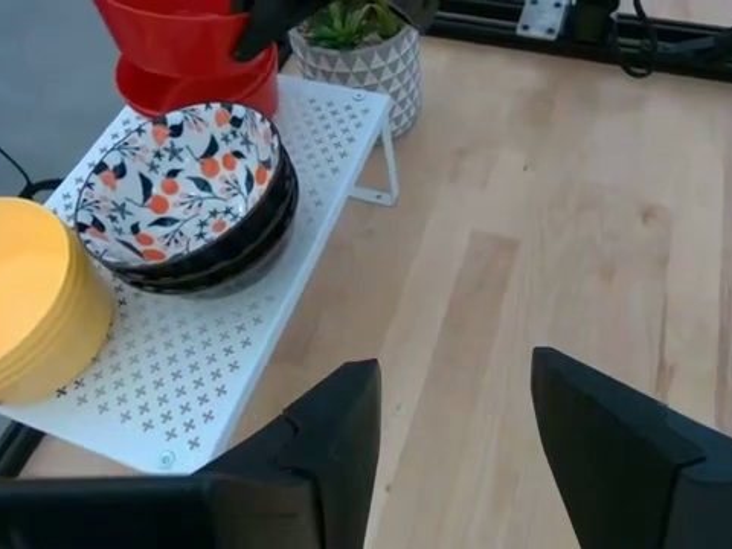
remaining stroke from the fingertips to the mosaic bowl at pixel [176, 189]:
22.5 centimetres
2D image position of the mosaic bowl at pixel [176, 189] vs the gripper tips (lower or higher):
higher
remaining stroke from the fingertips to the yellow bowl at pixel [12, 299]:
17.1 centimetres
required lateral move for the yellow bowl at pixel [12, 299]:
left
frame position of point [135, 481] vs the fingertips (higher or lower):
lower
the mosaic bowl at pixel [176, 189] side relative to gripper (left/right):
left
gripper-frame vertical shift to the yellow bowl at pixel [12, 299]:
down 5.5 centimetres
